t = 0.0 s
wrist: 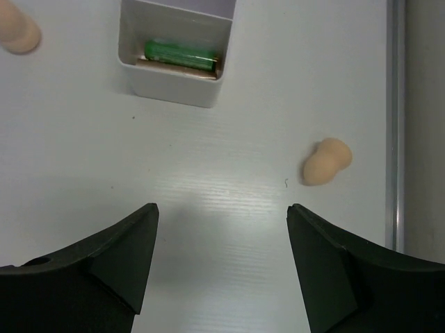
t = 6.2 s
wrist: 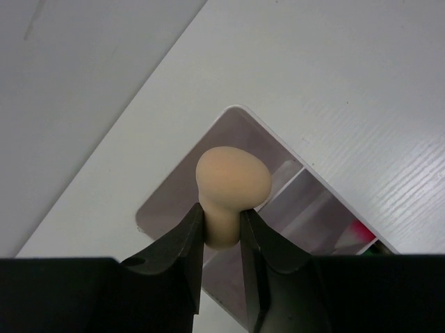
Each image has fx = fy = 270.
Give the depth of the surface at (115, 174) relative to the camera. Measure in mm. 359
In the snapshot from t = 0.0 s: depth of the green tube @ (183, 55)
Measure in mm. 268
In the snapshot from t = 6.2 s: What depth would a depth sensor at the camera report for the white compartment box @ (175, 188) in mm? 168
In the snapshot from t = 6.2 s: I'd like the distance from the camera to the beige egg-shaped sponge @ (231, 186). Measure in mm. 122
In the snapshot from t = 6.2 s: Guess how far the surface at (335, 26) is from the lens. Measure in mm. 266
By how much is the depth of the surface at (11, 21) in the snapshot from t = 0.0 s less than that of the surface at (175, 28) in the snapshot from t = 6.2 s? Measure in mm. 82
